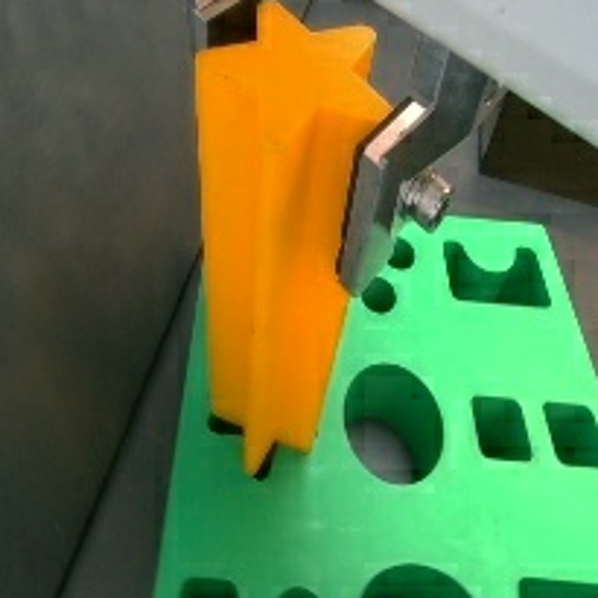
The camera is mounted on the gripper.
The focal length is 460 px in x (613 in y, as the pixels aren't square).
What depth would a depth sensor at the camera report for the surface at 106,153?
29.4 cm
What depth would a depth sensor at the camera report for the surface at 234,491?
22.1 cm
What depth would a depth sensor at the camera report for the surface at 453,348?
27.1 cm
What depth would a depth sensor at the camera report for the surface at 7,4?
25.5 cm
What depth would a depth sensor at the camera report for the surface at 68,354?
25.5 cm
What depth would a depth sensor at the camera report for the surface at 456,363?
26.6 cm
